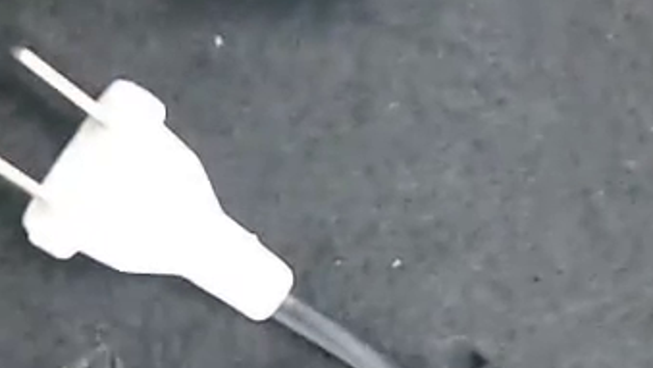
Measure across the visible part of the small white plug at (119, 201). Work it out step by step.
Real span ≈ 2.4 cm
Edges: (52, 255), (188, 148)
Span in the image = √((188 − 52)² + (255 − 148)²) = 173 px
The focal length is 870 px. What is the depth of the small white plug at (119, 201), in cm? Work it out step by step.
Distance = focal length × real span ÷ span in the image = 870 × 2.4 ÷ 173 = 12.1 cm
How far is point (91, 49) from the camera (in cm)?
11.8
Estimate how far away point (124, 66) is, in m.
0.12
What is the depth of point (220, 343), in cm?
13.7
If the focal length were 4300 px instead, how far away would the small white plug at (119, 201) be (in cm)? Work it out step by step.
Distance = focal length × real span ÷ span in the image = 4300 × 2.4 ÷ 173 = 59.7 cm
